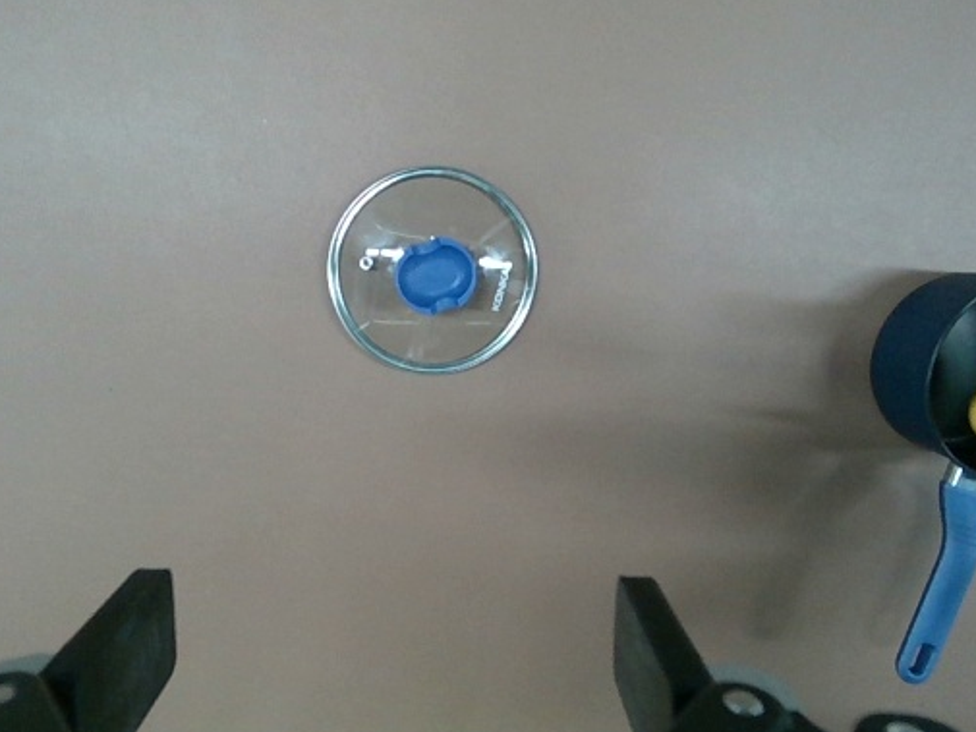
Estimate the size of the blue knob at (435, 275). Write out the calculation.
Real span ≈ 6.3 cm
Opposite edges: (396, 286), (477, 265)
Apparent span = √((477 - 396)² + (286 - 265)²) = 84 px
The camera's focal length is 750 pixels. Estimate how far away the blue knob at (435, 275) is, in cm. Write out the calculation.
Distance from the camera = focal length · real span / apparent span = 750 · 6.3 / 84 = 56.2 cm
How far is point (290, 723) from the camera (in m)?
0.681
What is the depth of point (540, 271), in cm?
63.0
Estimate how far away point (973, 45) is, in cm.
62.0
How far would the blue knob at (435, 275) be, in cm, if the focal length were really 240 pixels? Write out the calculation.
Distance from the camera = focal length · real span / apparent span = 240 · 6.3 / 84 = 18.0 cm
